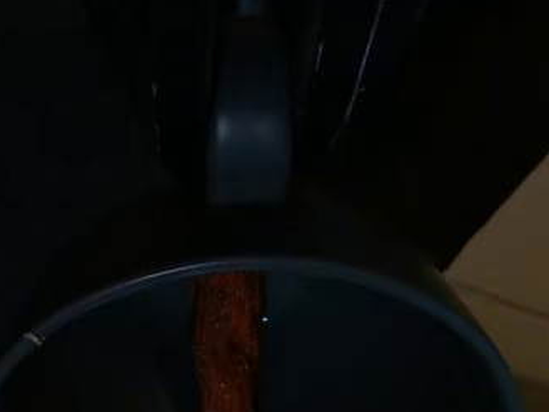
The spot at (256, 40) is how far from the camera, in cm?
roughly 8.0 cm

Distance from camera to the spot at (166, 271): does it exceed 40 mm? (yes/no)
yes

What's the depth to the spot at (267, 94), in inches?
roughly 3.1 in

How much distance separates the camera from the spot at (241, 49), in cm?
roughly 7.9 cm

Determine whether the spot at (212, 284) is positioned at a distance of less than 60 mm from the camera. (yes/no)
no

